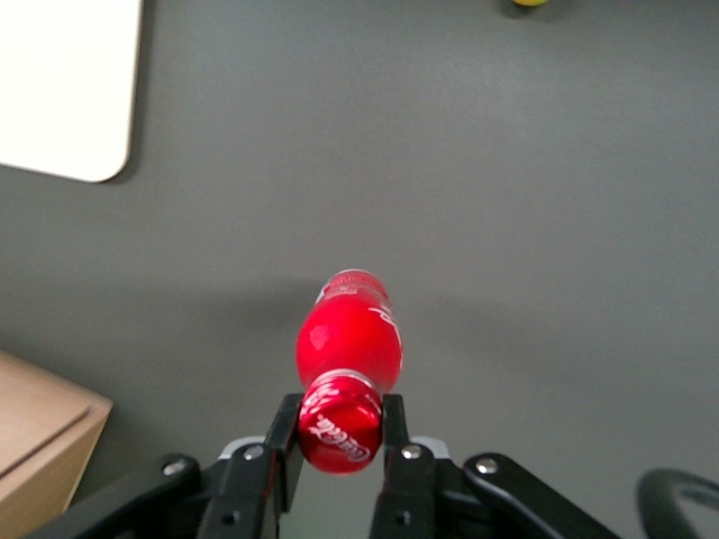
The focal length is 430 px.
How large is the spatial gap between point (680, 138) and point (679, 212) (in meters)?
0.075

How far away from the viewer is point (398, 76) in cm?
41.9

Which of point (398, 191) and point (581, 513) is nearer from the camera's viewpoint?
point (581, 513)

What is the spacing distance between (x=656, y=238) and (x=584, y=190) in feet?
0.312

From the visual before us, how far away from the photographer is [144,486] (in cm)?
9.6

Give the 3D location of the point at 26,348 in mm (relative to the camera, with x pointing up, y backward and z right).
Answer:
(-86, -467, -369)

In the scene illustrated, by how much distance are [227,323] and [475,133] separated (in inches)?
12.76

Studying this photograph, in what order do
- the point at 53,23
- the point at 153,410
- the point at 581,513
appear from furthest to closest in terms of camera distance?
the point at 153,410 > the point at 53,23 > the point at 581,513

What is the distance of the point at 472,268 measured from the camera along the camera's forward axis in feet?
1.490

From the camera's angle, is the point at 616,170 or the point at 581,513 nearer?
the point at 581,513

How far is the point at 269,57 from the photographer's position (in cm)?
41.5

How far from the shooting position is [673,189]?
44.1 centimetres

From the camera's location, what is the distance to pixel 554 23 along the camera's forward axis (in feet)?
1.350

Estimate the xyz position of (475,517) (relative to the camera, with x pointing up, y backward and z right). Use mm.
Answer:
(-55, -96, 25)

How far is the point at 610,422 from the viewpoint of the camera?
0.487m

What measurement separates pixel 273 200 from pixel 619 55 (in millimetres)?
368

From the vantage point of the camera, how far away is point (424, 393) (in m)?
0.479
